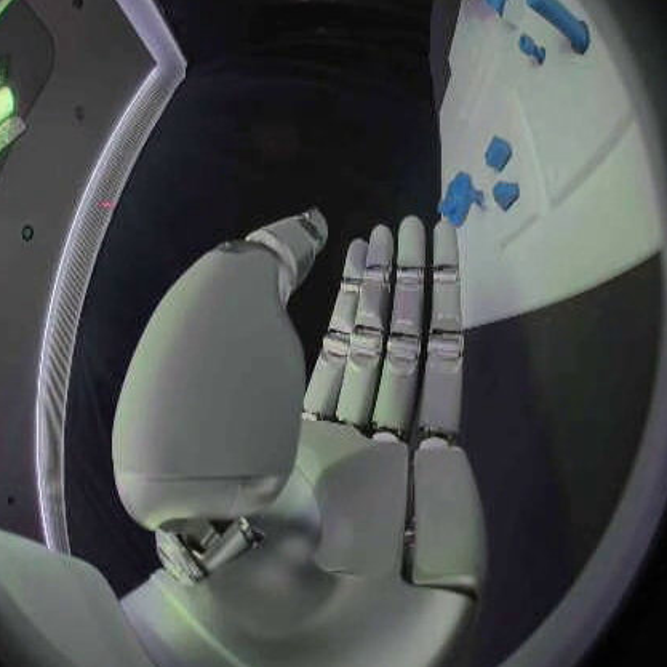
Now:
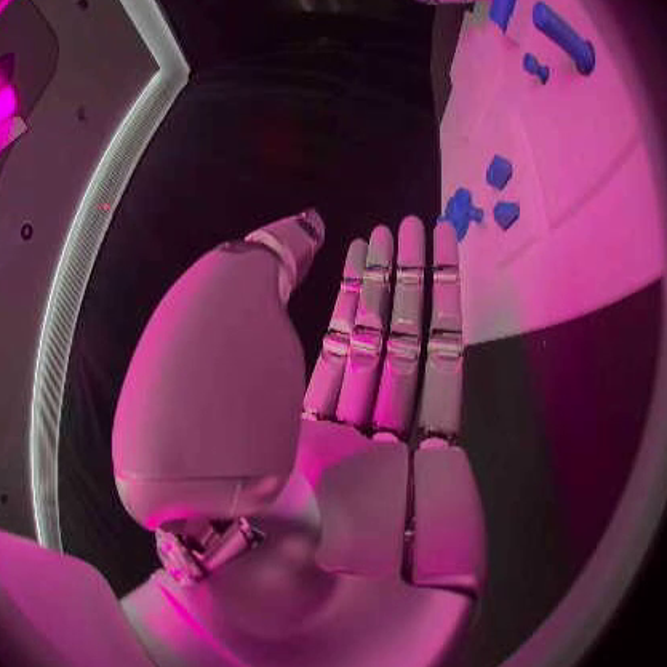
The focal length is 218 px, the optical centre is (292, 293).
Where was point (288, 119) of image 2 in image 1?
[287, 110]
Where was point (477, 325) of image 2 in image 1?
[478, 307]
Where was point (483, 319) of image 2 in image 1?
[484, 300]
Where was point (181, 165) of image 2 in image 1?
[180, 160]
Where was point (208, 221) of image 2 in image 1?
[208, 215]
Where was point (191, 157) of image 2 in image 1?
[189, 152]
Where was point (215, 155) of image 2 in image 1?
[213, 149]
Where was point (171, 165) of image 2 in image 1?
[170, 161]
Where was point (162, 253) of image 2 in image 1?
[163, 249]
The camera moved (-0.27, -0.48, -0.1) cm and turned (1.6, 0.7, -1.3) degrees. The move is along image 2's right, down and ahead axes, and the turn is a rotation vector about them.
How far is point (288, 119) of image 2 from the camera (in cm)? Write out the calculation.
Same point in image 1: (287, 110)
Lens distortion: too large to triangulate
Depth by eye ≈ 91.5 cm
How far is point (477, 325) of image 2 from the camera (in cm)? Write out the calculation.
Same point in image 1: (478, 307)
Lens distortion: too large to triangulate
Depth by eye ≈ 16.9 cm
